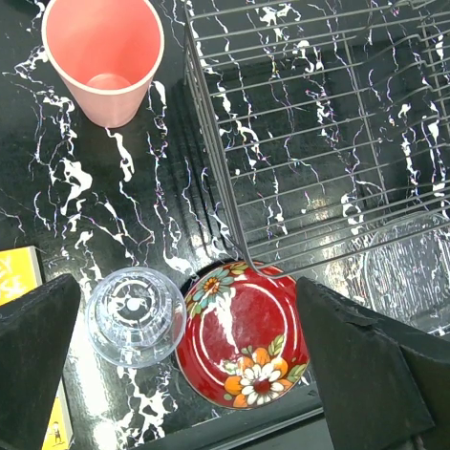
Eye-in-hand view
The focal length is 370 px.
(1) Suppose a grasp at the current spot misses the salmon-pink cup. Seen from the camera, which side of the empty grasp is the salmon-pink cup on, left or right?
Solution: left
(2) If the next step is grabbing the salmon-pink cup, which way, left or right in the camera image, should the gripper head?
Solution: left
